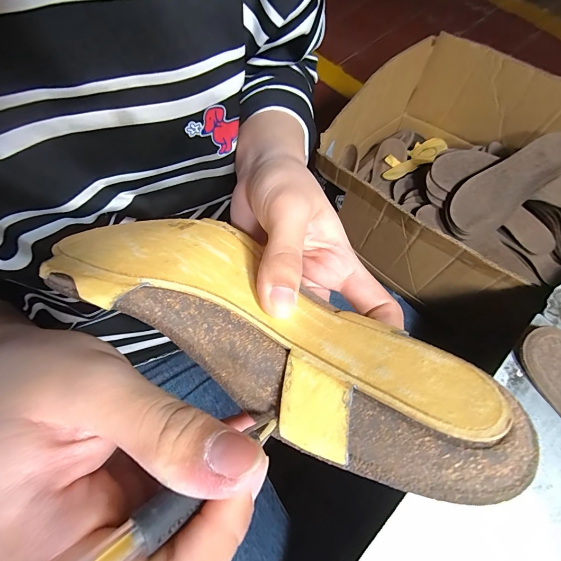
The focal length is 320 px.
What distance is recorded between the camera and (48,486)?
0.276 ft

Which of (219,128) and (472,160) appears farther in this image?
(472,160)

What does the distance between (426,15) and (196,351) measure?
5.922 ft

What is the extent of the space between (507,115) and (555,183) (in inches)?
7.36

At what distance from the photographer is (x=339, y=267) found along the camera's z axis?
0.17m

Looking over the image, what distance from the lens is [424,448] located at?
9.8cm

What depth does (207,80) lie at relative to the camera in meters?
0.20

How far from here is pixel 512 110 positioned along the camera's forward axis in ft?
2.17

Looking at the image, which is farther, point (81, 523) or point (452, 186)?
point (452, 186)

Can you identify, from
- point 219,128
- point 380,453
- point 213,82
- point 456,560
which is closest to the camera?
point 380,453

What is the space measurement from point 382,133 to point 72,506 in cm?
92.5

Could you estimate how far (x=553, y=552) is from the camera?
28.6cm

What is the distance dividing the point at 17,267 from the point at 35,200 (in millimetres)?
41

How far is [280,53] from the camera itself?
0.896 feet

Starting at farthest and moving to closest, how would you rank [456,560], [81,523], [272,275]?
[456,560], [272,275], [81,523]

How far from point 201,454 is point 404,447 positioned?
0.201ft

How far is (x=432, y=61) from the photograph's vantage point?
68.9 cm

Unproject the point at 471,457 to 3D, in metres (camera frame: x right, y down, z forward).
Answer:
(0.056, 0.052, 0.095)

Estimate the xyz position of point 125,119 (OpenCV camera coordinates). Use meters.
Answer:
(-0.093, -0.096, 0.192)

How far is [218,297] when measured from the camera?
14.4cm

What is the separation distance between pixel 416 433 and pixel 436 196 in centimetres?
59.6

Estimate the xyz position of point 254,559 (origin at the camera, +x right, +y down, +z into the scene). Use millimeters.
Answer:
(-26, 272, 314)

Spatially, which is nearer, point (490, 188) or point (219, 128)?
point (219, 128)
